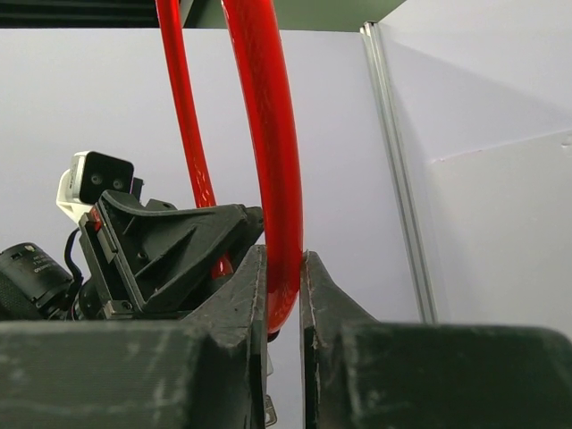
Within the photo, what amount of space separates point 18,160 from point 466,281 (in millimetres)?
851

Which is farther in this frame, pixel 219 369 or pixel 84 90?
pixel 84 90

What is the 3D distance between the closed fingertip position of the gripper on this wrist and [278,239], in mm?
29

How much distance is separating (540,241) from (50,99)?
33.49 inches

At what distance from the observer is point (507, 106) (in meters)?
0.659

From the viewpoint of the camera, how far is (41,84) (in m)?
0.622

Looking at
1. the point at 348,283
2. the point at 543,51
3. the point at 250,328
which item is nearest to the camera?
the point at 250,328

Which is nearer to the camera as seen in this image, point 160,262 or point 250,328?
point 250,328

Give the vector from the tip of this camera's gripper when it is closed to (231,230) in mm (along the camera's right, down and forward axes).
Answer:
(-30, -9, 64)

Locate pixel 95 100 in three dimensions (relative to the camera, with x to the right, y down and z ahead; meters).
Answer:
(-0.320, -0.191, 0.652)

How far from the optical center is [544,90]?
0.601m

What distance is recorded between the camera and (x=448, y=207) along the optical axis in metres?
0.812

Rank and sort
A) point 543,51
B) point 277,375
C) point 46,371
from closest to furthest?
1. point 46,371
2. point 543,51
3. point 277,375

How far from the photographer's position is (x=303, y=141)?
2.660 ft

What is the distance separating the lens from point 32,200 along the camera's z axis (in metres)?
0.606

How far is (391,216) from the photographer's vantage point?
2.931 ft

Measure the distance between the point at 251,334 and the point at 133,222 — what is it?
198 millimetres

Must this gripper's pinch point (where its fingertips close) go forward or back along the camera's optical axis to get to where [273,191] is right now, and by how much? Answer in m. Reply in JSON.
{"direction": "back", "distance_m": 0.035}

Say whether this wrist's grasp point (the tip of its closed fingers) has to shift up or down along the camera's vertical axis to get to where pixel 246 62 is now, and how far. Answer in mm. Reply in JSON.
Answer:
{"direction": "up", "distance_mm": 57}

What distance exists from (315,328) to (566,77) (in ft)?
2.260

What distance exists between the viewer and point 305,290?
0.354ft

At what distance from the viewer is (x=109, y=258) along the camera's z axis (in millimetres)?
253

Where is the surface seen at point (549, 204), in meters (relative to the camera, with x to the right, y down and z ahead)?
(0.437, -0.017, 0.626)

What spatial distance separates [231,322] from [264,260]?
0.048 metres

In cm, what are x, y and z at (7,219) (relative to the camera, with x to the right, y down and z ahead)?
(-42.2, 0.8, 59.0)

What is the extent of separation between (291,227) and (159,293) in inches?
5.08

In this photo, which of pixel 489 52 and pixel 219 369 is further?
pixel 489 52
